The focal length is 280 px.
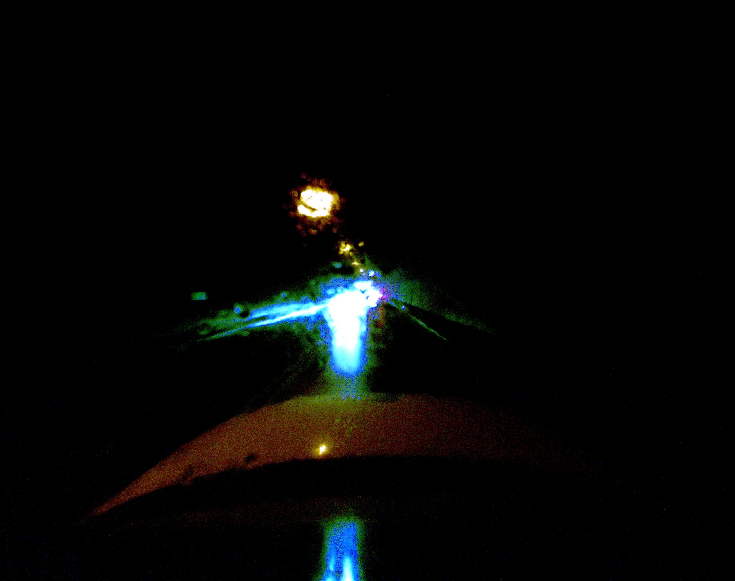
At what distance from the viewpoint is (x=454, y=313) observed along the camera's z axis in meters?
11.8

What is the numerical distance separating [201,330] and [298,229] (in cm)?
719

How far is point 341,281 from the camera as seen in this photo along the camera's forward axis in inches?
2833

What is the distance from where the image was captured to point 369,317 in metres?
28.6

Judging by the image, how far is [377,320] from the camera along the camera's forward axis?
1128 inches

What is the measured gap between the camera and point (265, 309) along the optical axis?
16.4 metres

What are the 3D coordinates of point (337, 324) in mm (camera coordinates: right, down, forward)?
(-1566, 1596, 12303)

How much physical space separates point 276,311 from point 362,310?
11.5 metres

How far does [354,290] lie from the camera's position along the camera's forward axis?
1318 inches

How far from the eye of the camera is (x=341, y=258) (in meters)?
30.6

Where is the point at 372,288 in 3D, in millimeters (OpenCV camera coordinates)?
(20, -15, 28726)

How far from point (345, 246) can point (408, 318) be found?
8.86 m

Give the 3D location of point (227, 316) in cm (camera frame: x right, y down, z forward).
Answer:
(-668, 124, 1268)

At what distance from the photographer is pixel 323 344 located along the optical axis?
8009 mm

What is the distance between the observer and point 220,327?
11474mm
